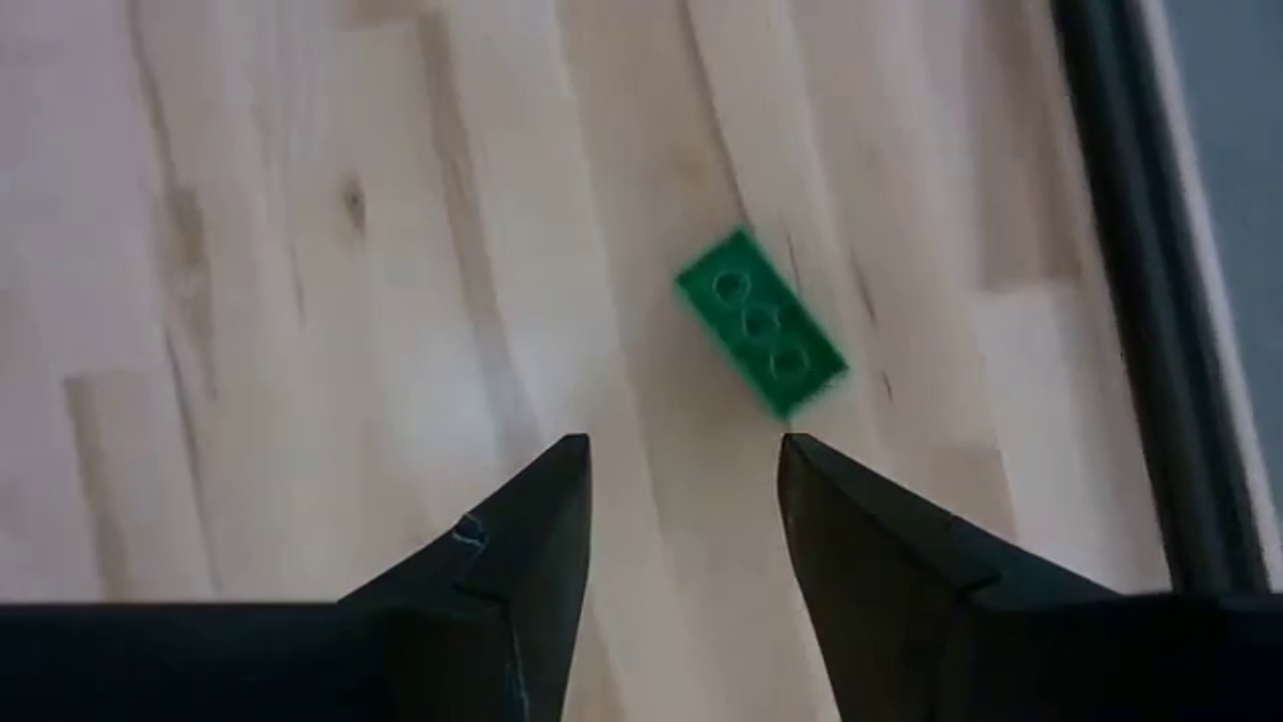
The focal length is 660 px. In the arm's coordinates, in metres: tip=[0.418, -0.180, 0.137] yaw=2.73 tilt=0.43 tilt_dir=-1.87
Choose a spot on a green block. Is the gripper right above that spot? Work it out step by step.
Green block: at (762, 319)
Spot straight below the gripper: (685, 427)
Gap right in the image ≈ 0.027 m
Gap up in the image ≈ 0.039 m
Image right, in the arm's axes = (cos(yaw), sin(yaw)) = (cos(2.73), sin(2.73)) = (-0.916, 0.400)
Image up, in the arm's axes = (-sin(yaw), cos(yaw)) = (-0.400, -0.916)
Move = gap right · image right + gap up · image up = 0.027 · (-0.916, 0.400) + 0.039 · (-0.400, -0.916) = (-0.040, -0.025) m
New position = tip + move = (0.418, -0.180) + (-0.040, -0.025) = (0.378, -0.205) m
Length of the move = √((-0.040)² + (-0.025)²) = 0.047 m
Lined up (within 0.02 m)? 0.047 ≥ 0.02, so no
